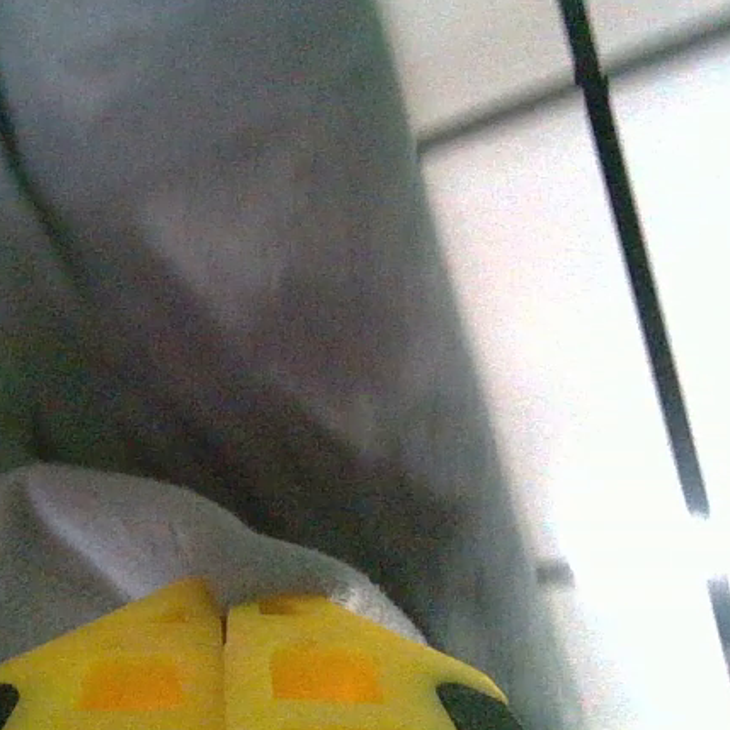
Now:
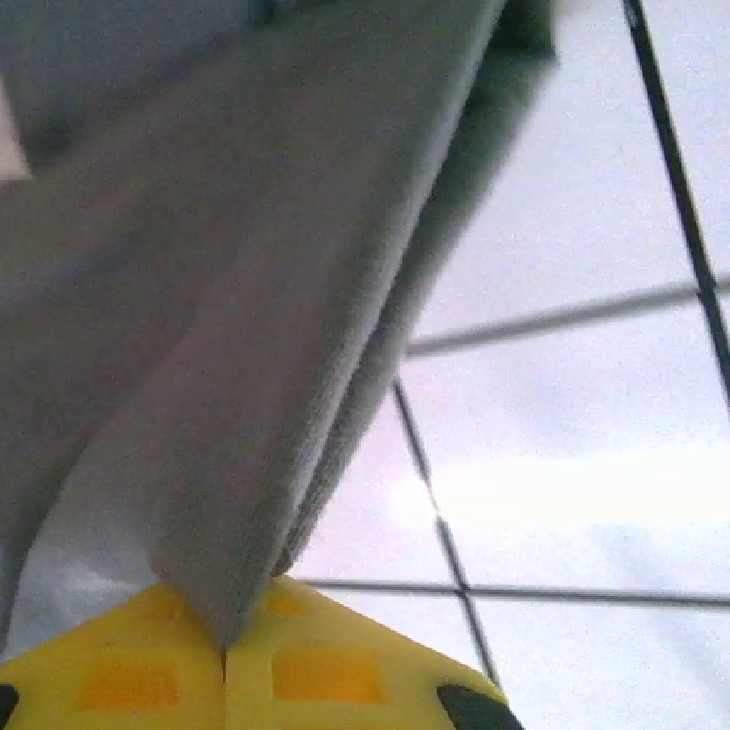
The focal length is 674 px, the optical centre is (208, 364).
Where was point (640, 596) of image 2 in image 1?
out of view
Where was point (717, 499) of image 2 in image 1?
out of view
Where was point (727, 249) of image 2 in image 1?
out of view
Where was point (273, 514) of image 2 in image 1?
moved
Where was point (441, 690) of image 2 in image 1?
on the gripper
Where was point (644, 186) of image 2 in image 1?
out of view
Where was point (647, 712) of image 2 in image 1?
out of view
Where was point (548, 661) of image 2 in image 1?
out of view
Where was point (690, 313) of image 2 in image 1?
out of view
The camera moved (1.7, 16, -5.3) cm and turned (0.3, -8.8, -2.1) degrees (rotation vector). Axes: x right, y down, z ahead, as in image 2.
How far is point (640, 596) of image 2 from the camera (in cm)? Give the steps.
Same point in image 1: out of view, so can't triangulate
Depth by eye ≈ 22.4 cm
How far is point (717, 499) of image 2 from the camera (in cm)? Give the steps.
Same point in image 1: out of view, so can't triangulate
Depth by eye ≈ 20.1 cm
